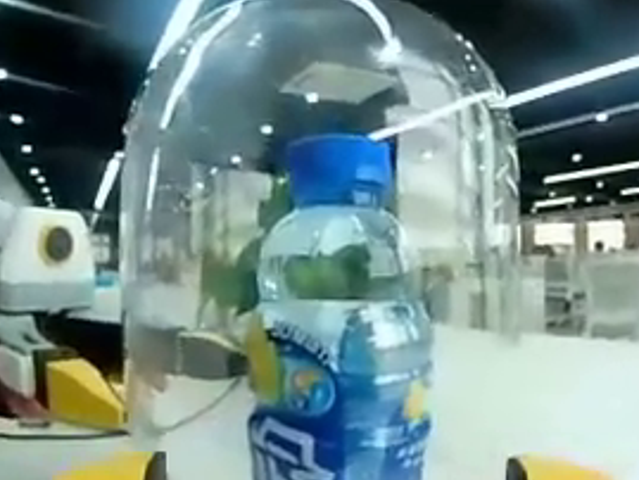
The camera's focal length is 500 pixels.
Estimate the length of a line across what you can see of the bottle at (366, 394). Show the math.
True size: about 5.8 cm
Edge pixels: (258, 391), (427, 396)
Apparent size = sqrt((427 - 258)^2 + (396 - 391)^2) = 169 px
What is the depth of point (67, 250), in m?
0.281
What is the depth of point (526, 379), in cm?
68.6
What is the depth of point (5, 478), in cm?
30.2
